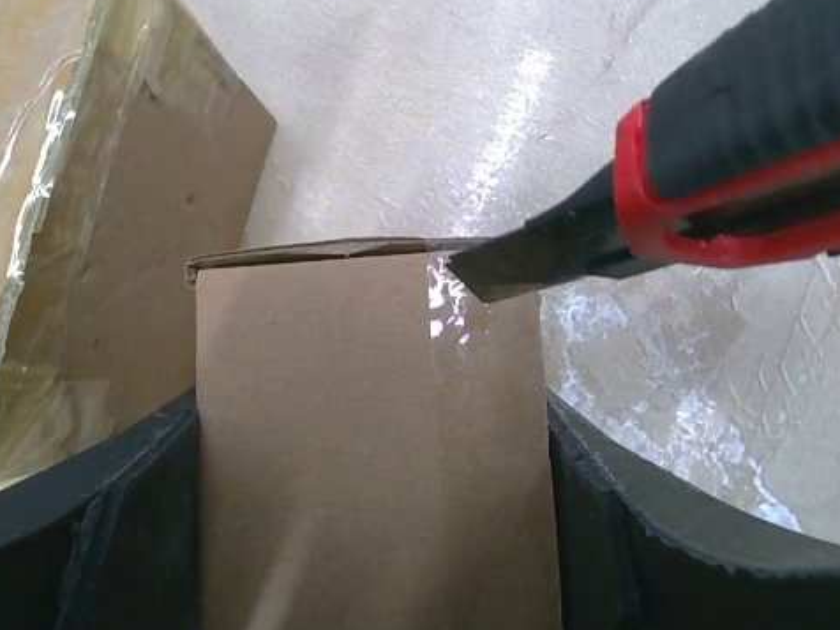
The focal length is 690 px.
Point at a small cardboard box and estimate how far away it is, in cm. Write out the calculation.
Position in the image: (380, 569)
Opposite edges: (203, 478), (547, 471)
Apparent span = √((547 − 203)² + (478 − 471)²) = 344 px
Actual span ≈ 5.7 cm
Distance = focal length × actual span ÷ apparent span = 690 × 5.7 ÷ 344 = 11.4 cm
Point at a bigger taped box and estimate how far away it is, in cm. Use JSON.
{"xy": [55, 140], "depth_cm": 13.0}
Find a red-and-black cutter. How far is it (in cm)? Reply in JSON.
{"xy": [812, 136], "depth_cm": 5.4}
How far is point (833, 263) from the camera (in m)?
0.21
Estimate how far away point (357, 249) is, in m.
0.12
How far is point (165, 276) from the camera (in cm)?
18.5
